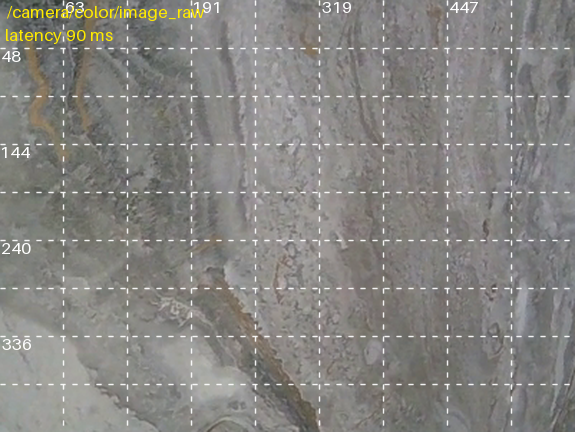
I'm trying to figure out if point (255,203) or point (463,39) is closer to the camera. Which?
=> point (255,203)
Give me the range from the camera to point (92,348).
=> around 14.9 cm
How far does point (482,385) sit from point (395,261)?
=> around 11.1 cm
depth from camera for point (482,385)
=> around 29.1 cm
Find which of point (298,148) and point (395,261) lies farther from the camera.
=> point (395,261)
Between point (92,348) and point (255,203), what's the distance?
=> around 6.6 cm
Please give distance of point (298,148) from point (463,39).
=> around 9.1 cm
